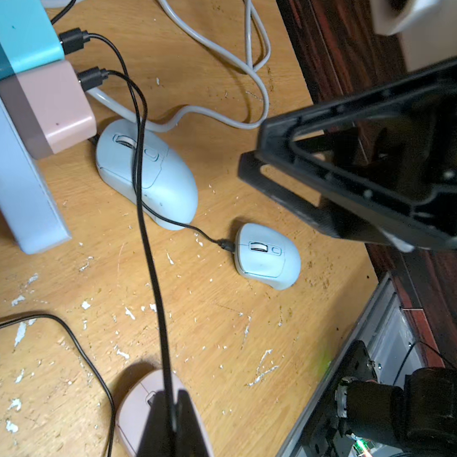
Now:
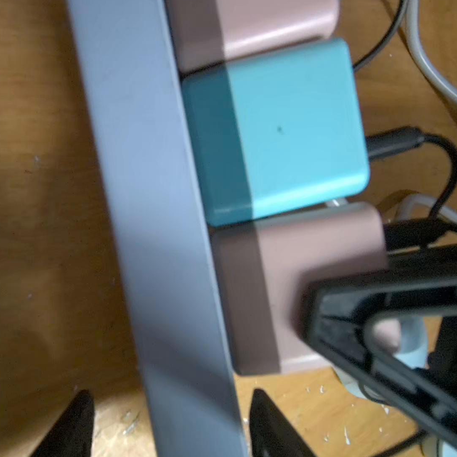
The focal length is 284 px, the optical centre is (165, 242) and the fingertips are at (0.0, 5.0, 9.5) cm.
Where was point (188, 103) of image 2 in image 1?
out of view
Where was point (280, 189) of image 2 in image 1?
[21, 55]
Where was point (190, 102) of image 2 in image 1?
out of view
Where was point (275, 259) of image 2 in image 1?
[27, 84]
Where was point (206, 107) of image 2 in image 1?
out of view
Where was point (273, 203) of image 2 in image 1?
[22, 64]
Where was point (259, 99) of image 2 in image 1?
[0, 14]
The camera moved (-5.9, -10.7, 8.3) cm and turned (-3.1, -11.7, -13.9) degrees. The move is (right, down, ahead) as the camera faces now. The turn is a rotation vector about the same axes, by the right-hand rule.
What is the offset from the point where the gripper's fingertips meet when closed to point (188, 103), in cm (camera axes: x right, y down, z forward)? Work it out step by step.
Match in image 1: out of view, so can't triangulate
Depth by eye ≈ 8.2 cm
Right of the camera ≈ 0.7 cm
Down from the camera ≈ -3.8 cm
From the fingertips = (right, down, depth) − fingertips = (0.7, -3.8, 8.2) − (0.0, 5.0, 9.5) = (0.7, -8.8, -1.3) cm
Would closing now pinch that exact spot? no
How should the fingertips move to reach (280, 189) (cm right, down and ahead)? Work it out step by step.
Match in image 1: (21, 55)
Lens distortion: small, but non-square pixels can throw off triangulation
Depth by eye ≈ 8.3 cm
Right of the camera ≈ 3.3 cm
Down from the camera ≈ -1.4 cm
From the fingertips = (right, down, depth) − fingertips = (3.3, -1.4, 8.3) − (0.0, 5.0, 9.5) = (3.3, -6.4, -1.2) cm
Would closing now pinch that exact spot? no
